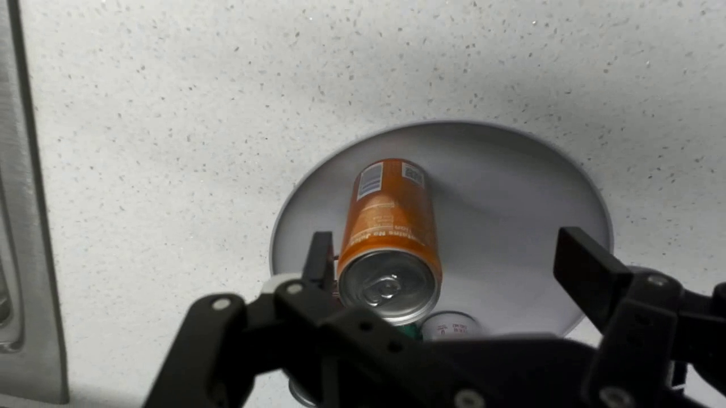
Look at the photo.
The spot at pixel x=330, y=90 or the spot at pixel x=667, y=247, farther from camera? the spot at pixel x=667, y=247
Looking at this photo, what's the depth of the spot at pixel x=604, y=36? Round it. 10 in
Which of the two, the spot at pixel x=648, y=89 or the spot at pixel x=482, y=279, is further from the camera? the spot at pixel x=482, y=279
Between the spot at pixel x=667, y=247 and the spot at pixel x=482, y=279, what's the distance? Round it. 6 in
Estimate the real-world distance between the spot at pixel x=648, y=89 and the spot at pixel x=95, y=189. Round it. 16 in
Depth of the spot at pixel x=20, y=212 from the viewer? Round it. 13 in
